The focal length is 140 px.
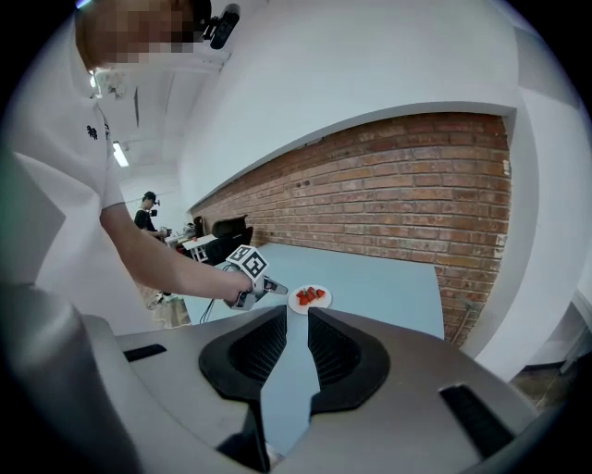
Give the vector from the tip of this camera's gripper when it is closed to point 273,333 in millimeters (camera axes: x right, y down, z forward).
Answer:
(-11, 16, -18)

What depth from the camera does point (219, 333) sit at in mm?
62

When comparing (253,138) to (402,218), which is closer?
(402,218)

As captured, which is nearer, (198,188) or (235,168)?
(235,168)

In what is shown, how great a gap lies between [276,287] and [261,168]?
3.337 ft

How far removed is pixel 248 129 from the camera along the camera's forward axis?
850 mm

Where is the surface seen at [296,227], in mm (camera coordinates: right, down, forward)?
(-11, -81, 1013)

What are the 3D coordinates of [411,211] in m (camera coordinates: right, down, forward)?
(0.512, -0.122, 0.529)

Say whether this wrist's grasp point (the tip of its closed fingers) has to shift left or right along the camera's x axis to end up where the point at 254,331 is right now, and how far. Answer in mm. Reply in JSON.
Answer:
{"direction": "left", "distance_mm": 18}

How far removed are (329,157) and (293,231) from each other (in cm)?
56.4

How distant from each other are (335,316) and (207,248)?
1101mm

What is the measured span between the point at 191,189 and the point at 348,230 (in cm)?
295.4

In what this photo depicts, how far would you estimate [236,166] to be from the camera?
106.9 centimetres

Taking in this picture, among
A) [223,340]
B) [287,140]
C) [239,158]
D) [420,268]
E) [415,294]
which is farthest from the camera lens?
[239,158]

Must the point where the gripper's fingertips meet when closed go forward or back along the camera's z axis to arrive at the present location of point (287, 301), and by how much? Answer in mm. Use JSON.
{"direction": "forward", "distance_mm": 390}

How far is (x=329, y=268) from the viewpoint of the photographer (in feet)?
2.210

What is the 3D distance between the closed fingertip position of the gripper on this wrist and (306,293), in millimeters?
403

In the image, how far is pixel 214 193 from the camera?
1.899 m

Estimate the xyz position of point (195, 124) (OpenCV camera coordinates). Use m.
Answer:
(-1.579, -1.759, 1.517)

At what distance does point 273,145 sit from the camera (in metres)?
0.757

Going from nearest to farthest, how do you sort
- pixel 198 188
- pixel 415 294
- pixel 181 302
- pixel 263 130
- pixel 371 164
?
pixel 415 294 → pixel 371 164 → pixel 263 130 → pixel 181 302 → pixel 198 188

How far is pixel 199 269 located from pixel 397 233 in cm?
77.6

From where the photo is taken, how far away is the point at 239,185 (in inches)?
53.70

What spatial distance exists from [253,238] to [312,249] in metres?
0.754

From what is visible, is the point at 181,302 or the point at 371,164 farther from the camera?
the point at 181,302

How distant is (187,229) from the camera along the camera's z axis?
257.4cm

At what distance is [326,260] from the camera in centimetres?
76.8
